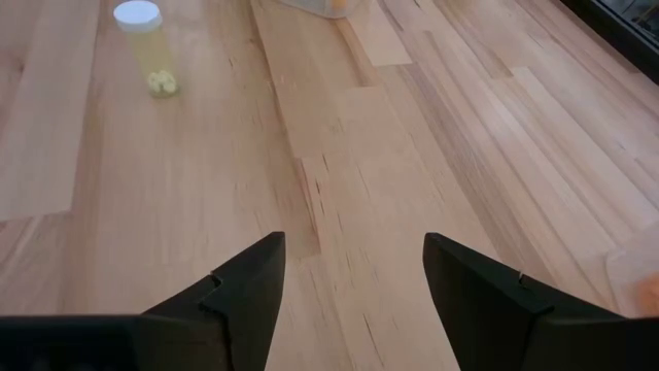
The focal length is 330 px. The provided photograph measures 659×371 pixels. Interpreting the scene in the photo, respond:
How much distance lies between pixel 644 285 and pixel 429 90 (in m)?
0.205

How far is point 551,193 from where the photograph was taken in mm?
248

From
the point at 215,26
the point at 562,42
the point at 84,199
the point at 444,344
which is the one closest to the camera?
the point at 444,344

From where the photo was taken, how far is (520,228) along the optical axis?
0.750ft

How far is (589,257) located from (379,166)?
0.153 m

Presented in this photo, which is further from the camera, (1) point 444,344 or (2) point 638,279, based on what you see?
(2) point 638,279

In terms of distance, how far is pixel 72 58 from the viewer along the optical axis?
269 mm

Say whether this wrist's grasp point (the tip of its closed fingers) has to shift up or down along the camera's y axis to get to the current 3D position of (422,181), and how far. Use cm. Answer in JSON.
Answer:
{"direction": "up", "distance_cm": 2.3}

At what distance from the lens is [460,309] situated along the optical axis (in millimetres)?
83

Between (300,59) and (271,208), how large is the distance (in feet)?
0.508

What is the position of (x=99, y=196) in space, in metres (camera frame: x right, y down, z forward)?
(-0.141, 0.005, 0.206)

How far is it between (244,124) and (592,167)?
0.279m

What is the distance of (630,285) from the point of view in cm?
21.4

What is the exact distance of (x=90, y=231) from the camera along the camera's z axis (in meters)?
0.193

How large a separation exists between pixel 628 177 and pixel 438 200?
0.558ft

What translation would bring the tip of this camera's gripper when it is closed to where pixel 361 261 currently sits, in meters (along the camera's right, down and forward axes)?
(0.011, 0.025, 0.093)

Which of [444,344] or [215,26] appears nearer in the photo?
[444,344]

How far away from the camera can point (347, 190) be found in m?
0.229

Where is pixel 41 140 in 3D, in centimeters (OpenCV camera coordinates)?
(-19.2, -3.2, 22.3)

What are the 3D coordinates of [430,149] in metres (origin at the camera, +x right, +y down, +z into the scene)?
(0.081, -0.030, 0.258)

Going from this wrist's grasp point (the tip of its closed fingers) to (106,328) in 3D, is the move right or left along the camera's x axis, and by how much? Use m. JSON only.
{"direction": "left", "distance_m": 0.033}

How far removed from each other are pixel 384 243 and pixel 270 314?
0.442 feet

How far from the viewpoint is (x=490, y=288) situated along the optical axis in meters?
0.071

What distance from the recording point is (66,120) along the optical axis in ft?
0.770

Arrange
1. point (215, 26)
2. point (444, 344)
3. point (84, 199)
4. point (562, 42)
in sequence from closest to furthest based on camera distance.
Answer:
point (444, 344)
point (84, 199)
point (215, 26)
point (562, 42)

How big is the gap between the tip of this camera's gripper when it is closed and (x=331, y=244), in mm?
98

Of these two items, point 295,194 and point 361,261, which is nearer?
point 361,261
